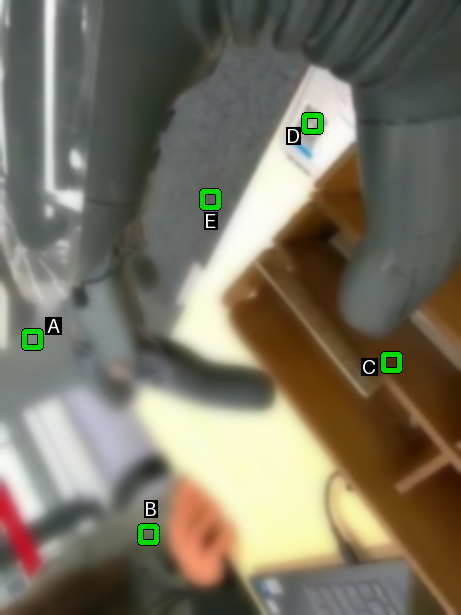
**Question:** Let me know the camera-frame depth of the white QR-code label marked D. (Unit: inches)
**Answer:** 9.9 inches or so.

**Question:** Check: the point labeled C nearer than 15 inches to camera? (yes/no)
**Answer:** yes

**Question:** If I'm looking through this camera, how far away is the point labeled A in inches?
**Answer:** Estimated at 46.3 inches.

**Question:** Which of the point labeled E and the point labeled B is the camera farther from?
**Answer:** It would be the point labeled E.

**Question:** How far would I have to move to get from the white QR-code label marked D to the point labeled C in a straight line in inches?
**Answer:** Somewhere around 6.4 inches.

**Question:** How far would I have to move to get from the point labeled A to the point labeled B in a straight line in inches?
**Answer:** Approximately 27.7 inches.

